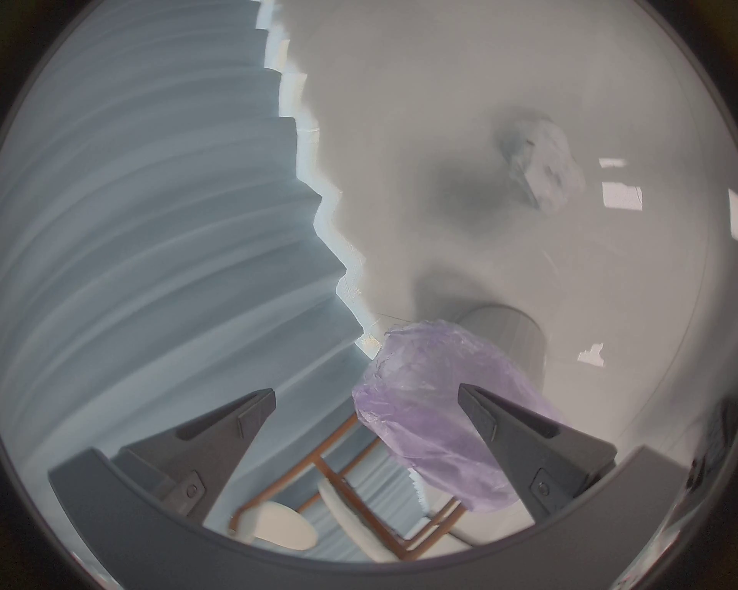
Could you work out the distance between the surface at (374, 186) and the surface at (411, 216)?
Straight line: 110 mm.
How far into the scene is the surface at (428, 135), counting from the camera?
265 mm.
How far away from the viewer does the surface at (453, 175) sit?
It's 275 mm away.
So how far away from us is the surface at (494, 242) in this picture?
The camera is 279 mm from the surface at (494, 242).
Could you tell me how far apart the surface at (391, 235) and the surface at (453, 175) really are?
Around 185 mm, point to point.
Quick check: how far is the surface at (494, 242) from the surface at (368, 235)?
The distance is about 290 mm.
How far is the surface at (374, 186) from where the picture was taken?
I'd estimate 395 mm.
